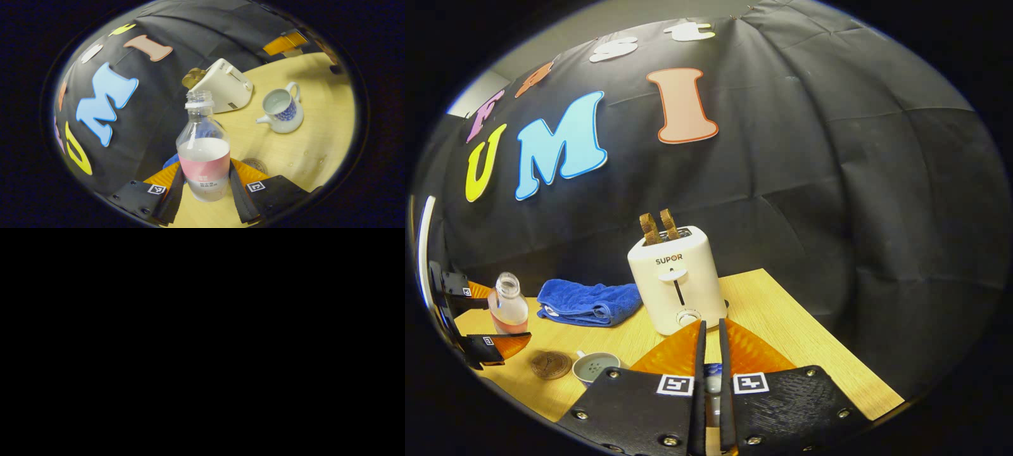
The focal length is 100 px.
In the depth comparison of the round cork coaster near <255, 164> and the surface at <237, 48>, the closer one is the round cork coaster near <255, 164>.
Of the surface at <155, 76> and the surface at <163, 174>, the more distant from the viewpoint is the surface at <155, 76>.
The camera depth at the surface at <208, 162> is 85 mm.
The surface at <235, 170> lies at roughly 94 mm from the camera.
A string stretched from the round cork coaster near <255, 164> to the surface at <237, 48> would measure 615 mm.
The picture puts the surface at <211, 154> at a depth of 87 mm.
The surface at <213, 170> has a depth from the camera of 87 mm.
